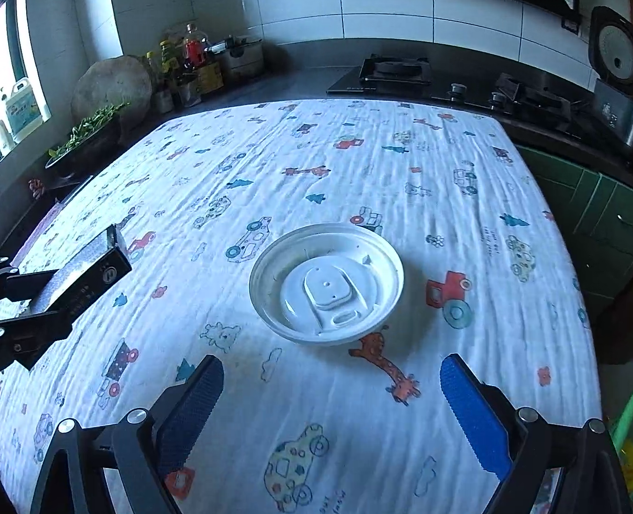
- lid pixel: (326,284)
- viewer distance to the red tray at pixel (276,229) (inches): Not visible
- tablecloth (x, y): (312,187)
